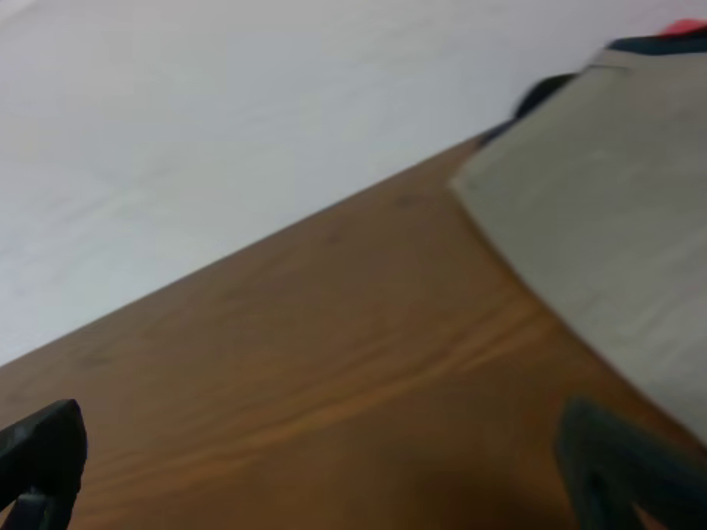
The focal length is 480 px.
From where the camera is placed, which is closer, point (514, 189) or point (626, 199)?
point (626, 199)

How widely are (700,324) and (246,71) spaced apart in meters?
0.458

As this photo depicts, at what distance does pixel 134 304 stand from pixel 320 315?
32.5 centimetres

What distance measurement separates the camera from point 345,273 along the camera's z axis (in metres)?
0.473

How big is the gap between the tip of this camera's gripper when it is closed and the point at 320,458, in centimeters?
22.9

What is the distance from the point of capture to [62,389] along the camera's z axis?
51.6 centimetres

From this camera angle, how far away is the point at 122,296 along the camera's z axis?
1.993ft

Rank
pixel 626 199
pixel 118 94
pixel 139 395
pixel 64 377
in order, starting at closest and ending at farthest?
pixel 626 199 < pixel 139 395 < pixel 118 94 < pixel 64 377

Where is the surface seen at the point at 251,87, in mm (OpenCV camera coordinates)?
(-114, -196, 520)

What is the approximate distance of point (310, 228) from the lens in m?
0.577

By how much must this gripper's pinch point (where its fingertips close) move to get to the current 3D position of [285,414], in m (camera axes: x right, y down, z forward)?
(-0.043, 0.076, 0.256)

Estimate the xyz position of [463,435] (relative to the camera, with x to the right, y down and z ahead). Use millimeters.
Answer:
(62, 97, 277)

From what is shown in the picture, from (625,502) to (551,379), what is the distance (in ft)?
0.715

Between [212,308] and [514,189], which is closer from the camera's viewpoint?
[514,189]

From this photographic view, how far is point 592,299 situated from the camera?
307mm

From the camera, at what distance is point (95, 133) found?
1.664ft

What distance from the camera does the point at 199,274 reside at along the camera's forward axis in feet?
2.017

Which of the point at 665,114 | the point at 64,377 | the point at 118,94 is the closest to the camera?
the point at 665,114

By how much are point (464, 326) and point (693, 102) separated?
241mm

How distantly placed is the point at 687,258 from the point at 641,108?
170 millimetres

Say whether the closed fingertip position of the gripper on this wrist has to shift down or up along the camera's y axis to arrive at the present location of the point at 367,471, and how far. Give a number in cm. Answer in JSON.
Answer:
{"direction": "down", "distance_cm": 8.8}

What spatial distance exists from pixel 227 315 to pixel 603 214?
0.357 m

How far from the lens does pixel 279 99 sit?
0.533 m

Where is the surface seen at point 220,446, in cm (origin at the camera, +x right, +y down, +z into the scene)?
(-10.0, 13.6, 35.1)

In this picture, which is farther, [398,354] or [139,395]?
[139,395]

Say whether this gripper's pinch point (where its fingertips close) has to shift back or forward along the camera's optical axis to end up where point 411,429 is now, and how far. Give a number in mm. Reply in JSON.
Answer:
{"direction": "forward", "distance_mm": 200}

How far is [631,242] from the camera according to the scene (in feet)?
1.036
